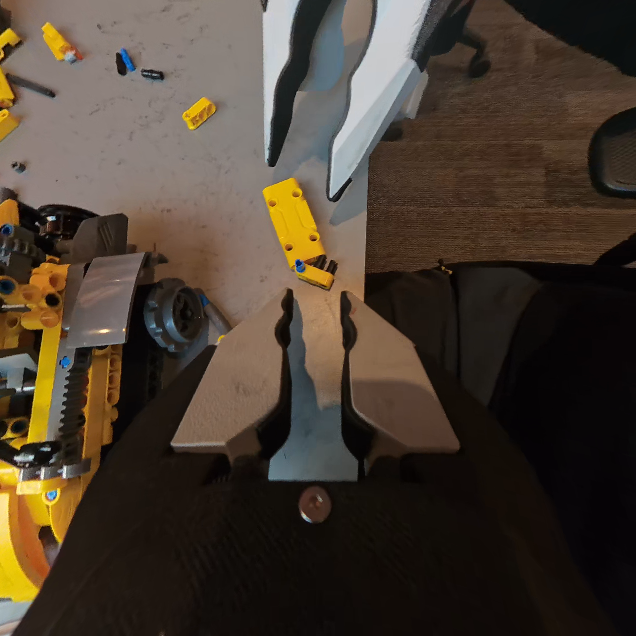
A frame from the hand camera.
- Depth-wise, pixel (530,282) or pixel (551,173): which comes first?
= pixel (530,282)
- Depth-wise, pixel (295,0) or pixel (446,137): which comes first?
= pixel (295,0)
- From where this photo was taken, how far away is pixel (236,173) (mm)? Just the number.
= 184
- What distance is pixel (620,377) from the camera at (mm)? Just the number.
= 151
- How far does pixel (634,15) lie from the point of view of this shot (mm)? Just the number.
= 166
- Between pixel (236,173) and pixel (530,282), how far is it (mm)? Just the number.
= 288
